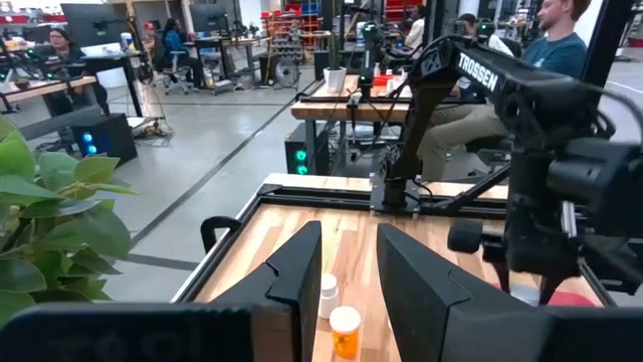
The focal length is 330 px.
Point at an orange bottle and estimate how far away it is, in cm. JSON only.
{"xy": [345, 315], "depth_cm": 48.8}
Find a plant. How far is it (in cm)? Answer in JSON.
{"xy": [63, 231], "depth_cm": 19.2}
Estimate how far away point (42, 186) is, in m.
0.19
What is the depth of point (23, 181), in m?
0.18
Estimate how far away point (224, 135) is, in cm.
418.8
